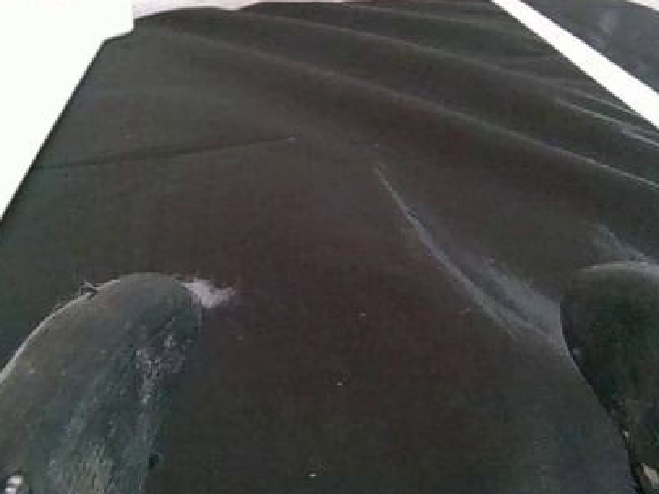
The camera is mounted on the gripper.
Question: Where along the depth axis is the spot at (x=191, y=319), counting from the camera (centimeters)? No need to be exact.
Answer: Approximately 10 centimeters.

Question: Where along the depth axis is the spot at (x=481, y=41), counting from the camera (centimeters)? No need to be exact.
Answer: Approximately 48 centimeters.

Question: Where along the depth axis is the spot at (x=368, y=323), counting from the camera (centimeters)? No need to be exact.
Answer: Approximately 23 centimeters.

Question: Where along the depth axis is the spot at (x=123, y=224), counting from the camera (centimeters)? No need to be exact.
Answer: Approximately 29 centimeters.

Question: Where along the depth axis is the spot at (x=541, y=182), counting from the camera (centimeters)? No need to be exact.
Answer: Approximately 30 centimeters.

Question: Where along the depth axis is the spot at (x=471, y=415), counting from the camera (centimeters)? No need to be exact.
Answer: Approximately 19 centimeters.

